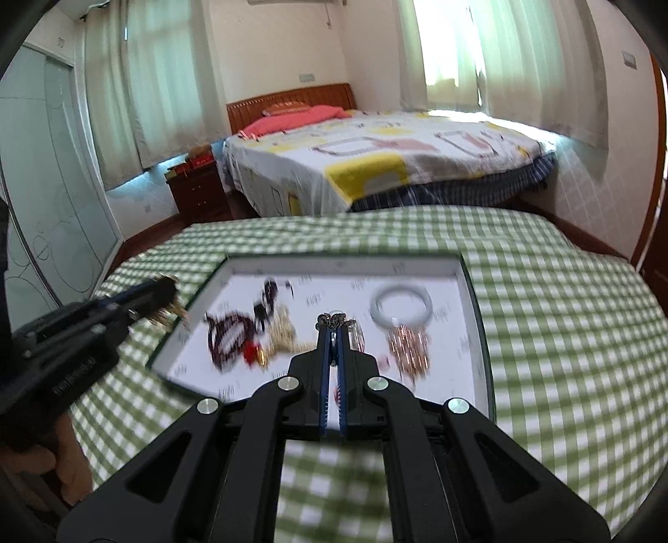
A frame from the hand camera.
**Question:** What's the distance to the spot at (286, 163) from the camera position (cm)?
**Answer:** 71.4 cm.

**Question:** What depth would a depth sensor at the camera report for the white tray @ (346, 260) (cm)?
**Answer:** 32.9 cm.

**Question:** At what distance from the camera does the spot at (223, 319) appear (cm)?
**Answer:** 29.9 cm.

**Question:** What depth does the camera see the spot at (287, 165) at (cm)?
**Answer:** 71.1 cm.

